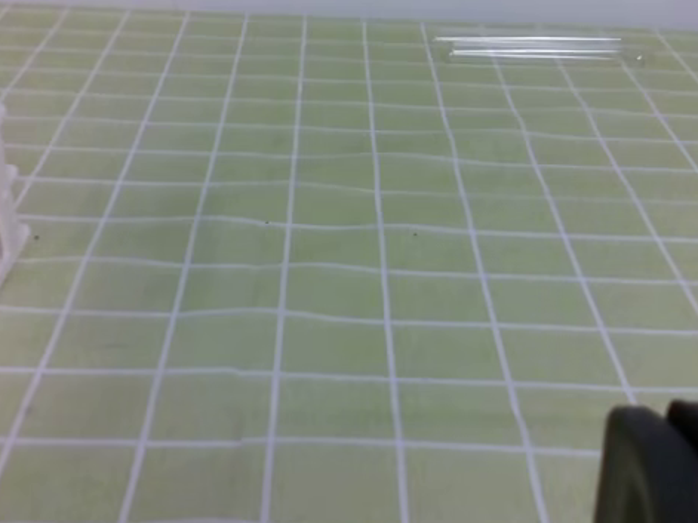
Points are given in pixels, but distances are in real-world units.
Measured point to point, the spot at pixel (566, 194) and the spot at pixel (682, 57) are 25.9 cm apart.
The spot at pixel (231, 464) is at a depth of 31.4 cm.
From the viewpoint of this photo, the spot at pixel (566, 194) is 49.9 cm away.
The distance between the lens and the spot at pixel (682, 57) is 69.1 cm.
